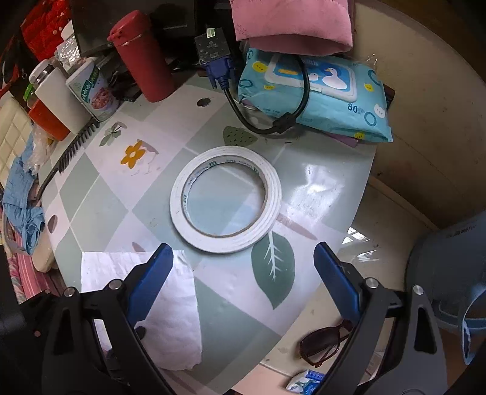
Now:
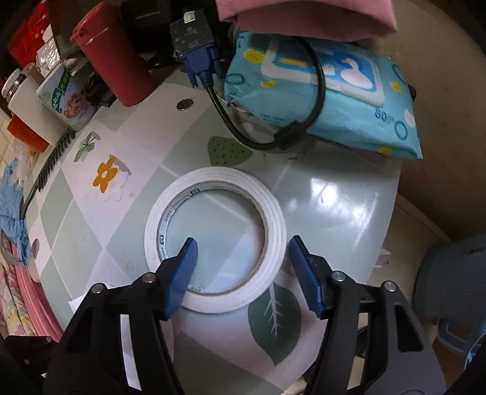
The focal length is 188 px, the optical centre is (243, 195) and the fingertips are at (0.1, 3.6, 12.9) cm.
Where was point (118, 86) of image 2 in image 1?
[147, 84]
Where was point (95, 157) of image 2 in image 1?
[122, 142]
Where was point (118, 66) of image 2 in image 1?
[149, 67]
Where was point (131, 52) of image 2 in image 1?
[159, 56]
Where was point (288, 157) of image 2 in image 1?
[284, 141]
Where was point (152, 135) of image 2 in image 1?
[176, 124]
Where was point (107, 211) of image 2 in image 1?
[135, 182]
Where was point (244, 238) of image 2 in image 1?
[249, 197]
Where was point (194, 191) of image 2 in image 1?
[212, 164]
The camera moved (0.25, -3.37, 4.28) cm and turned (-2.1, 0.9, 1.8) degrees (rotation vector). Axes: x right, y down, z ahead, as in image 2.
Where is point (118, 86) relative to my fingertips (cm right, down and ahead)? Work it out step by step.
Match in image 1: (147, 84)
Lens distortion: too large to triangulate
Depth by eye ≈ 16.4 cm
Right of the camera ≈ -15.4 cm
Down from the camera ≈ -13.4 cm
Offset = (right, down, depth) − fingertips = (-15.4, -13.4, 16.4) − (0.1, 3.6, 12.9) = (-15.5, -17.0, 3.5) cm
Between the fingers? no
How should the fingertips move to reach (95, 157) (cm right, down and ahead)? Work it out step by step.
Match in image 1: (122, 142)
Lens distortion: too large to triangulate
Depth by eye ≈ 17.8 cm
Right of the camera ≈ -18.6 cm
Down from the camera ≈ -4.7 cm
Offset = (right, down, depth) − fingertips = (-18.6, -4.7, 17.8) − (0.1, 3.6, 12.9) = (-18.7, -8.3, 4.9) cm
Between the fingers? no
